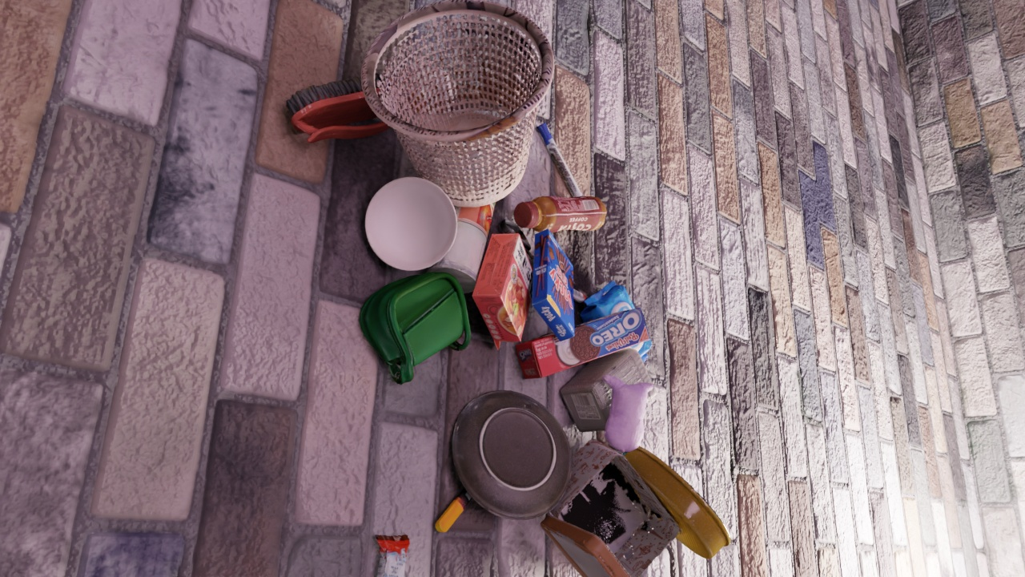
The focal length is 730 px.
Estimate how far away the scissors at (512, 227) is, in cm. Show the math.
Edge pixels: (501, 219), (585, 299)
Real size parallel to the image plane ~ 17.7 cm
Size in the image = sqrt((585 - 501)**2 + (299 - 219)**2) = 116 px
Depth = focal length * real size / size in the image = 730 * 17.7 / 116 = 111.4 cm
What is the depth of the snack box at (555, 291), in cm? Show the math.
Edge pixels: (550, 231), (554, 334)
Real size parallel to the image plane ~ 15.2 cm
Size in the image = sqrt((554 - 550)**2 + (334 - 231)**2) = 103 px
Depth = focal length * real size / size in the image = 730 * 15.2 / 103 = 107.7 cm
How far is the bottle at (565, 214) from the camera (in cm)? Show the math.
Edge pixels: (513, 214), (606, 214)
Real size parallel to the image plane ~ 14.8 cm
Size in the image = 606 - 513 = 93 px
Depth = focal length * real size / size in the image = 730 * 14.8 / 93 = 116.2 cm
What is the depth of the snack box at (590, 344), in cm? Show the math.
Edge pixels: (518, 364), (645, 324)
Real size parallel to the image plane ~ 20.1 cm
Size in the image = sqrt((645 - 518)**2 + (364 - 324)**2) = 133 px
Depth = focal length * real size / size in the image = 730 * 20.1 / 133 = 110.3 cm
